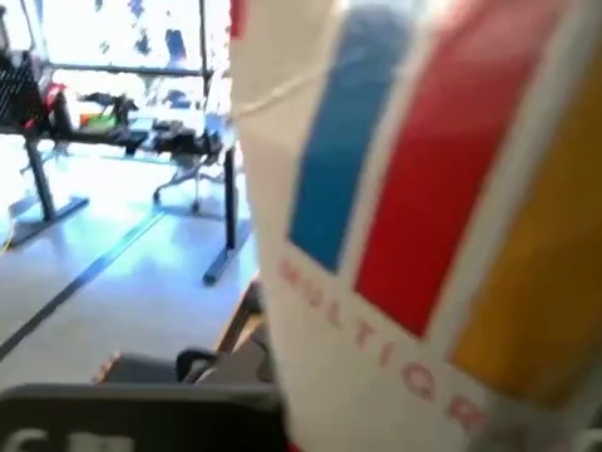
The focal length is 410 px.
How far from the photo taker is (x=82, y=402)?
3.4cm

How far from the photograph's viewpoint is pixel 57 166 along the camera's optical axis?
11.507ft

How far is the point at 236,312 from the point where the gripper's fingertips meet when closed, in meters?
0.705

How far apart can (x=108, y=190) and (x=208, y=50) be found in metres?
1.397

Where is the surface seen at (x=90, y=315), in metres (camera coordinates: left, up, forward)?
(1.066, -0.454, 1.975)

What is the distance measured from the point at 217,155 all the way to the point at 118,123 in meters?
0.655

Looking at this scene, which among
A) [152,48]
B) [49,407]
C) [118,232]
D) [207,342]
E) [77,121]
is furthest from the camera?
[152,48]

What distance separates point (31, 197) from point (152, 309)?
65.62 inches

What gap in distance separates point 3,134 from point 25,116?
0.207m

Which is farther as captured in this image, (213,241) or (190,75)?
(190,75)

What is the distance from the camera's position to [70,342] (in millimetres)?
1806

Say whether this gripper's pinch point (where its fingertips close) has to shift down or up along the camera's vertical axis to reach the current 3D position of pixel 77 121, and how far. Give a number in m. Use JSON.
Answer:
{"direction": "up", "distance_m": 0.595}

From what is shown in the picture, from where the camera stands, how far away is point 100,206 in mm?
2991

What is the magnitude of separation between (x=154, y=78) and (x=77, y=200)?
48.47 inches

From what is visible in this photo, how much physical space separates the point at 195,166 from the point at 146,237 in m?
0.827

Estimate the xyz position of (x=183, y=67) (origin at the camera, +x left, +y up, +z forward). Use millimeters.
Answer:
(1006, 1355, 3406)

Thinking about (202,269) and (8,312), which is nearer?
(8,312)

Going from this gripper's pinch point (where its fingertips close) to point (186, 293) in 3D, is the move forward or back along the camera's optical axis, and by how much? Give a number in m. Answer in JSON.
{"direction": "forward", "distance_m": 2.081}

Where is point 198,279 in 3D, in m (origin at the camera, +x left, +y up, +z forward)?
(0.595, -0.308, 2.315)

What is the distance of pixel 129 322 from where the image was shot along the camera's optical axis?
1.955 meters

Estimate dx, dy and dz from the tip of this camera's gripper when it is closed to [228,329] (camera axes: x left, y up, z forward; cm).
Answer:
(13.8, -17.2, 63.6)

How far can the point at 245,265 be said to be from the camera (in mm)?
2471

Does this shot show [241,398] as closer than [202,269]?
Yes

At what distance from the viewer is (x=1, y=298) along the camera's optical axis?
6.606ft

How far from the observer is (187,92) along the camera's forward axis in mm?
3446

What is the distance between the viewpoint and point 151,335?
1892 mm

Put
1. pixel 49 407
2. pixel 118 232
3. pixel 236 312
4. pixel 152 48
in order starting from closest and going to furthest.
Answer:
pixel 49 407 → pixel 236 312 → pixel 118 232 → pixel 152 48
